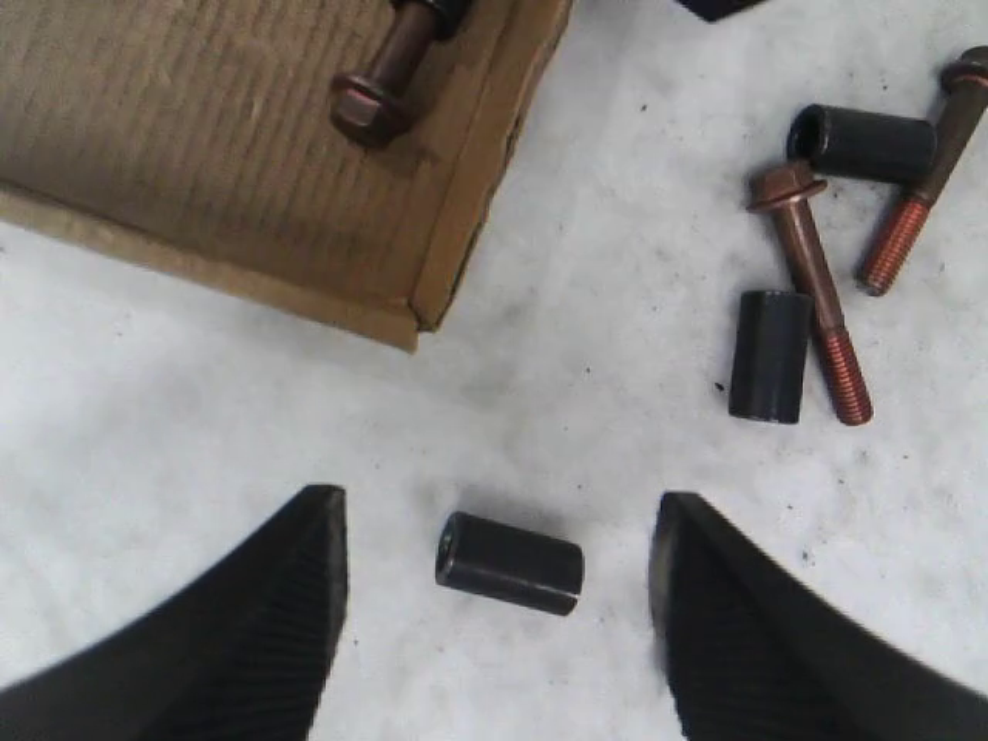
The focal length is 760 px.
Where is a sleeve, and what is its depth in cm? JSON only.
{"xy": [510, 564], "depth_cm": 17.7}
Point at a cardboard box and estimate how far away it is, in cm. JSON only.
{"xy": [186, 153], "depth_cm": 17.4}
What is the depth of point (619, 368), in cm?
19.8
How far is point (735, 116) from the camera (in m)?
0.203
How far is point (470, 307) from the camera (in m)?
0.189
